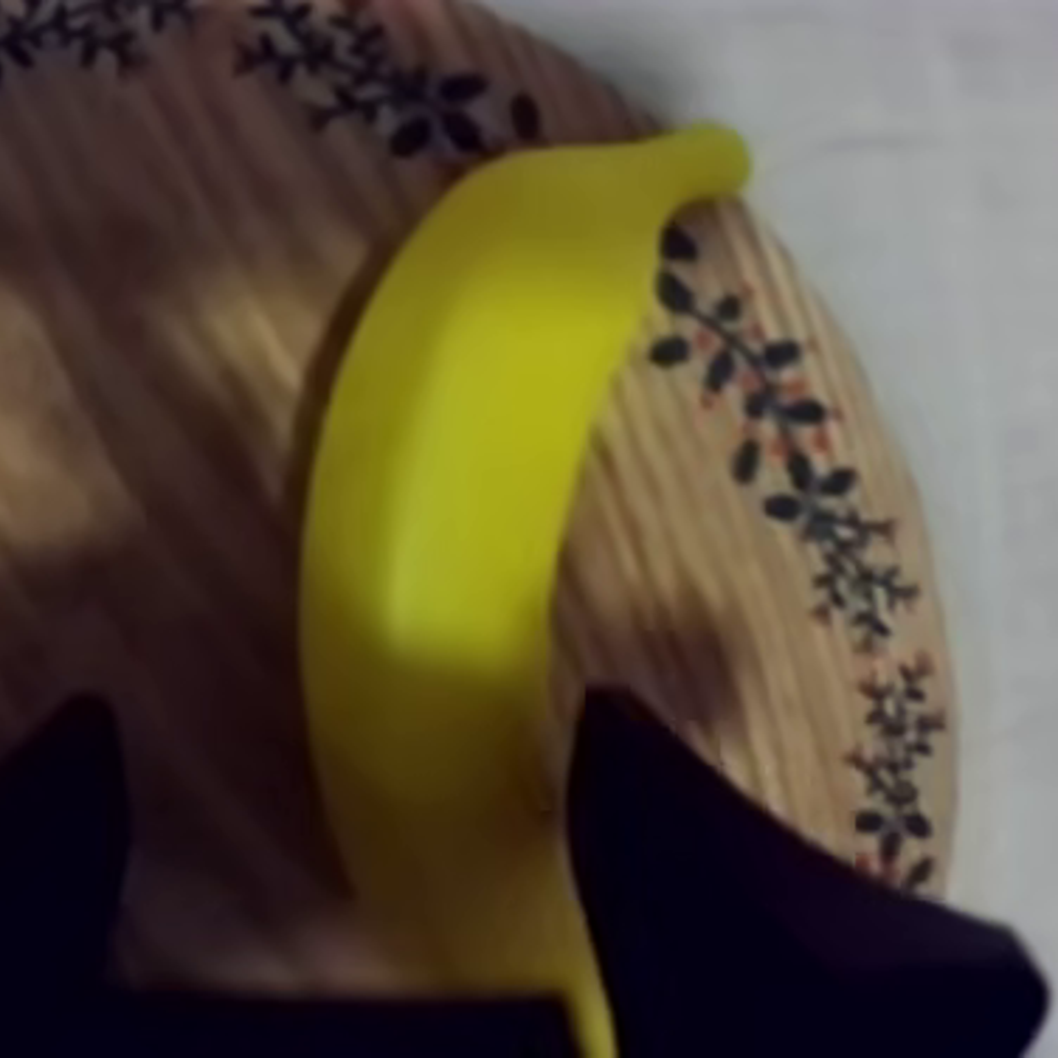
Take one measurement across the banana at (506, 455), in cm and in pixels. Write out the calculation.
Real size: about 11.1 cm
Edge pixels: (432, 963), (551, 150)
Apparent size = sqrt((551 - 432)^2 + (963 - 150)^2) = 822 px
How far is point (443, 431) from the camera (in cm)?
12.4
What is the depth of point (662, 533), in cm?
16.9
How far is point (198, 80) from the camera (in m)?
0.14
